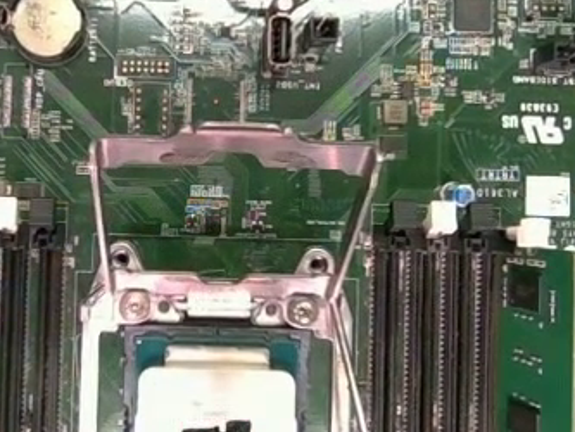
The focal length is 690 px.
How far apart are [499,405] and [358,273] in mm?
51

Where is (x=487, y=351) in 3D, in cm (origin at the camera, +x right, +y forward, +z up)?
(5.4, 20.2, -3.7)

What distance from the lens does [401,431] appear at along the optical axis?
0.20 meters

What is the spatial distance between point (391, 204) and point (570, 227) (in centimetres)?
5.5

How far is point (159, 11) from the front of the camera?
0.19 meters

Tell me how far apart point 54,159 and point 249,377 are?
0.08 metres

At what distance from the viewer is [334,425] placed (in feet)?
0.65

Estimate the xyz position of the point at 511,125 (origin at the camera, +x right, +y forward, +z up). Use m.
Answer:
(0.064, 0.208, 0.026)

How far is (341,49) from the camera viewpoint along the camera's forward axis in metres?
0.20

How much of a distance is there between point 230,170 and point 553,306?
0.09 metres

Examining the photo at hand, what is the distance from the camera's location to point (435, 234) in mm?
190

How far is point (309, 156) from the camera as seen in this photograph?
0.650ft

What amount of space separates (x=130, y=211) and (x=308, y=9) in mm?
78

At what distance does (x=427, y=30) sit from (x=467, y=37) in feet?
0.04

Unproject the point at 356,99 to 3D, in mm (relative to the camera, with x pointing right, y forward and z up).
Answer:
(19, 201, 34)

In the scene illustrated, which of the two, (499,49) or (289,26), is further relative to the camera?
(499,49)

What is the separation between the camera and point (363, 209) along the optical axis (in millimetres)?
201

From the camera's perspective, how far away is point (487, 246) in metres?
0.20

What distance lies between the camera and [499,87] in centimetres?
20.8
